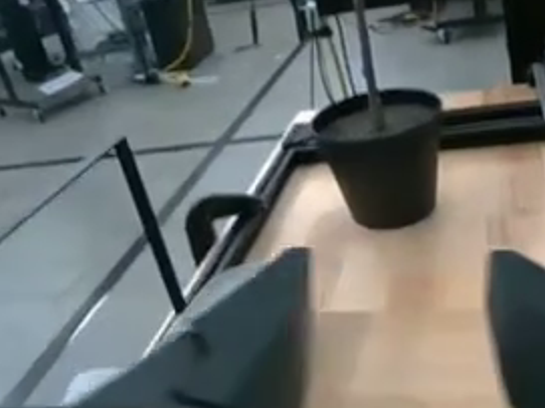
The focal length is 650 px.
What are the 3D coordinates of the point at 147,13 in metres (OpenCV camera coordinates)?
(-0.807, -1.257, 4.310)

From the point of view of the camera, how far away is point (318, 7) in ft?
3.49

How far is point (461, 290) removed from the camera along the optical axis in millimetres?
488

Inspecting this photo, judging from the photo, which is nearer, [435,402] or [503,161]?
[435,402]

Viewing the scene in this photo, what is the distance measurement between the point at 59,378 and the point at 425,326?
1752mm

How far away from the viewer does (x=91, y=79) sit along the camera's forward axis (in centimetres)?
447.9

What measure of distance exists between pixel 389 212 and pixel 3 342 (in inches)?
76.03

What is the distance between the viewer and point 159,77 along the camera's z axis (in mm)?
4449

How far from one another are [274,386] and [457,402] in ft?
0.95

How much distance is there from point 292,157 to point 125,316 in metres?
1.53

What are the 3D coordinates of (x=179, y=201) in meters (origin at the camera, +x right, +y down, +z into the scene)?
(-0.370, -0.012, 2.736)

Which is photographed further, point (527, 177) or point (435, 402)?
point (527, 177)

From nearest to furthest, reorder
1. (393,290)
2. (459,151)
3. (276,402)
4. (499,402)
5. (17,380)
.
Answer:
(276,402)
(499,402)
(393,290)
(459,151)
(17,380)

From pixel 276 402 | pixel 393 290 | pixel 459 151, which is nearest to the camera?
pixel 276 402

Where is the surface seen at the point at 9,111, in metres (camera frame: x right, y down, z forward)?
(-1.813, -0.650, 4.697)

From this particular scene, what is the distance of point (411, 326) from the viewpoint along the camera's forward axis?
395 mm

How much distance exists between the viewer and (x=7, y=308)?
2.38 meters

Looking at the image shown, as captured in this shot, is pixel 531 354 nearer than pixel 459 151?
Yes

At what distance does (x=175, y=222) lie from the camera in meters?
2.57

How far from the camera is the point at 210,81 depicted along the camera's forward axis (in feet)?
13.77

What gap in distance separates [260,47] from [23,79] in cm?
164.9

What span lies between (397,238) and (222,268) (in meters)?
0.15

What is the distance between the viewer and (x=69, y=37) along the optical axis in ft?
15.06
